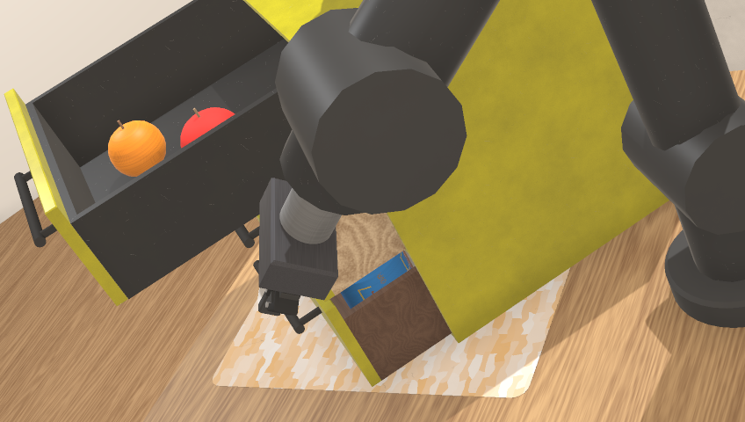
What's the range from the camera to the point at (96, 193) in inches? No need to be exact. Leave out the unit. 47
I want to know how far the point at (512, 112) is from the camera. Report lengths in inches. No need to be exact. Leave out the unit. 43
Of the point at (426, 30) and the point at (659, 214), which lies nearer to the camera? point at (426, 30)
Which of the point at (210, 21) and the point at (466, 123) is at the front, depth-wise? point at (466, 123)
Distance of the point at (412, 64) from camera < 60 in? Yes.
